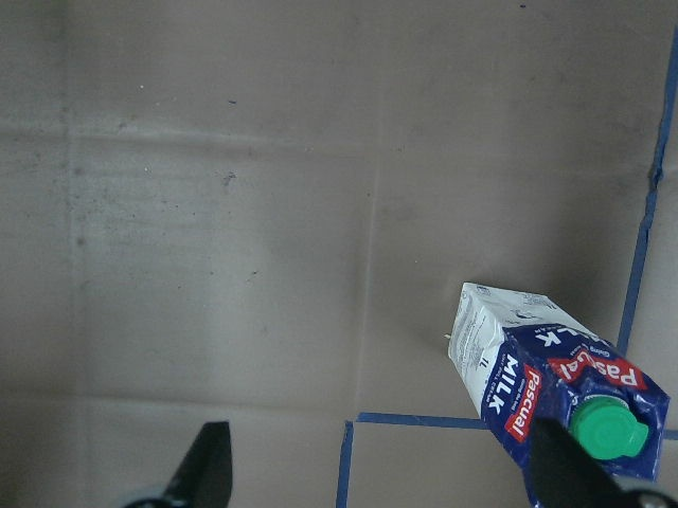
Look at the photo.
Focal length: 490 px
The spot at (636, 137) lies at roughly 40.3 cm from the camera.
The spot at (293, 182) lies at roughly 40.7 cm from the camera.
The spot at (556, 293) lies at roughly 42.9 cm from the camera.
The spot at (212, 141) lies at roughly 40.0 cm from the camera.
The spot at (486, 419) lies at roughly 32.4 cm from the camera.
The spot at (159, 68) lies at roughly 38.9 cm from the camera.
